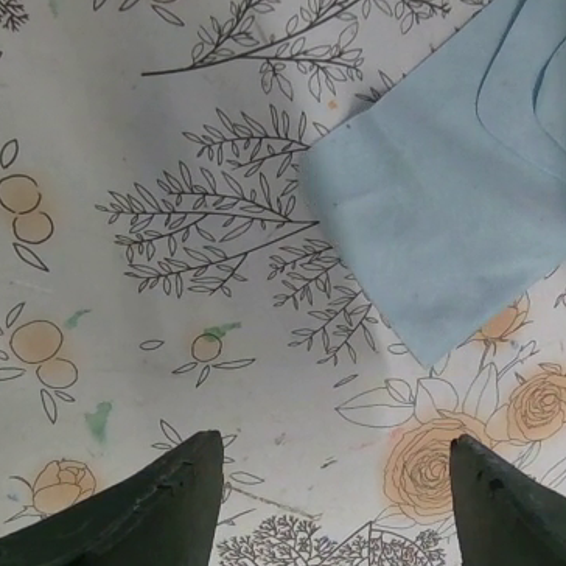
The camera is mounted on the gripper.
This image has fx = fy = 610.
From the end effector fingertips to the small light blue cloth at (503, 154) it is 0.096m.
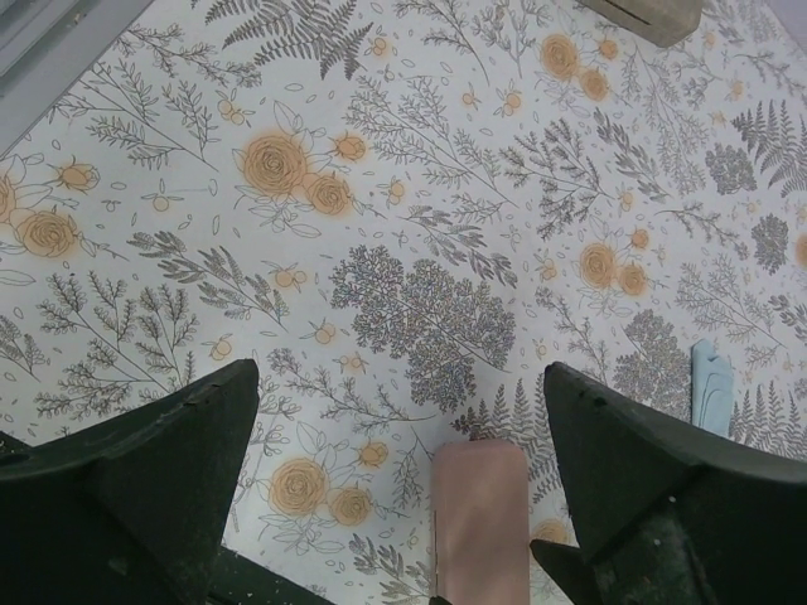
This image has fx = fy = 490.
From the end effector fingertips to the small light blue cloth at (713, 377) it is 0.430m.
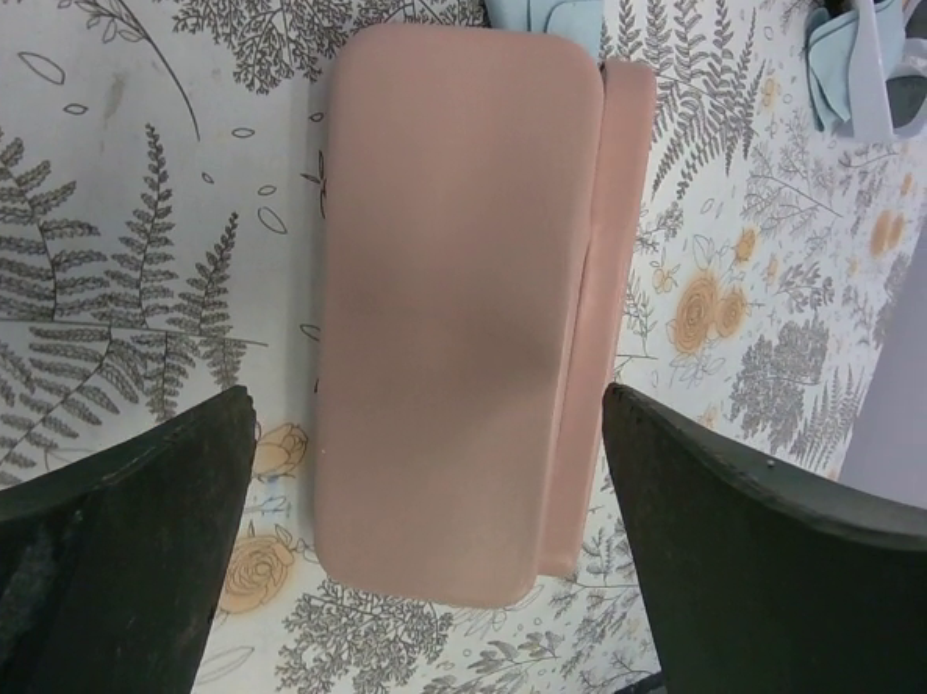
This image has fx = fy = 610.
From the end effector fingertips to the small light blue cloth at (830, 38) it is 0.325m.
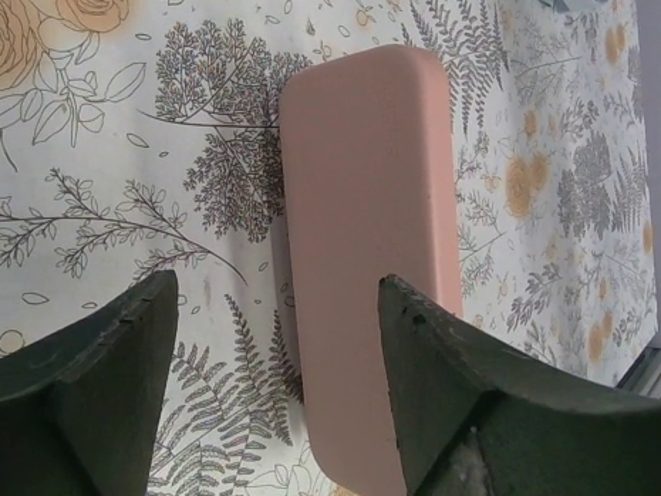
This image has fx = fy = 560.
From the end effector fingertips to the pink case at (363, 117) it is 0.070m.
